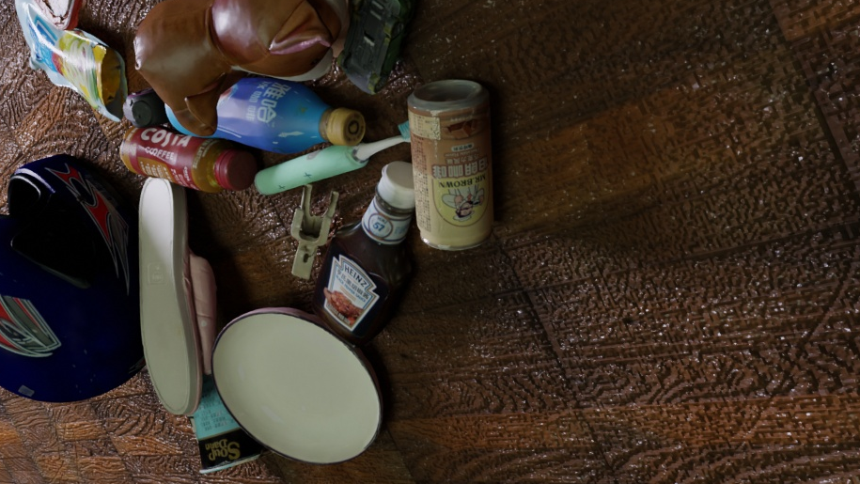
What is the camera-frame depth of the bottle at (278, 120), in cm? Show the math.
Edges: (218, 103), (365, 132)
True size across the view ≈ 13.3 cm
Size in the image = √((365 - 218)² + (132 - 103)²) = 150 px
Focal length ≈ 860 px
Depth = focal length × true size / size in the image = 860 × 13.3 / 150 = 76.3 cm
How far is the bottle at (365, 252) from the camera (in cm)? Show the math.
Edges: (412, 167), (335, 329)
True size across the view ≈ 15.8 cm
Size in the image = √((412 - 335)² + (329 - 167)²) = 179 px
Depth = focal length × true size / size in the image = 860 × 15.8 / 179 = 75.9 cm
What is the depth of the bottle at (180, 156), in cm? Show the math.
Edges: (120, 145), (256, 174)
True size across the view ≈ 14.3 cm
Size in the image = √((256 - 120)² + (174 - 145)²) = 139 px
Depth = focal length × true size / size in the image = 860 × 14.3 / 139 = 88.5 cm
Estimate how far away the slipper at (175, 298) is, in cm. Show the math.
Edges: (154, 177), (180, 415)
True size across the view ≈ 26.8 cm
Size in the image = √((180 - 154)² + (415 - 177)²) = 239 px
Depth = focal length × true size / size in the image = 860 × 26.8 / 239 = 96.4 cm
